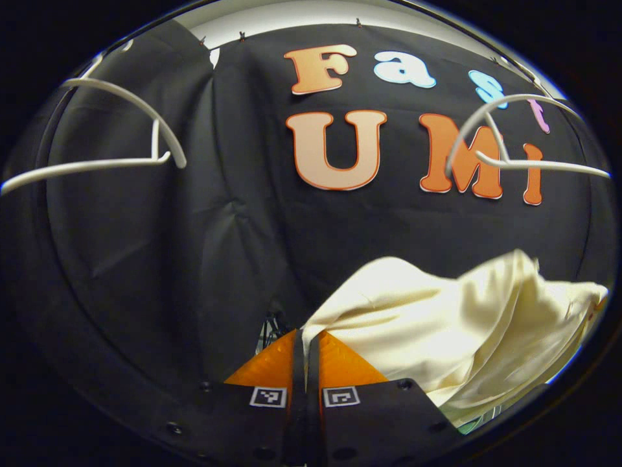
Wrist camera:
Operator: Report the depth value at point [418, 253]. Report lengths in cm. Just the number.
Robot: 58.4
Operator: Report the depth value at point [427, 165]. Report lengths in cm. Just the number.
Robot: 50.3
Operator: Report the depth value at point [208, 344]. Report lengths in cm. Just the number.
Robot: 57.2
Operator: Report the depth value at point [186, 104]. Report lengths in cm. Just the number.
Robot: 48.8
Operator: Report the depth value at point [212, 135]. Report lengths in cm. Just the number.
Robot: 61.9
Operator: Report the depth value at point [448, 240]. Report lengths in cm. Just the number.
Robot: 54.6
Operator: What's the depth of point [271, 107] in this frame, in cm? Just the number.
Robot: 58.8
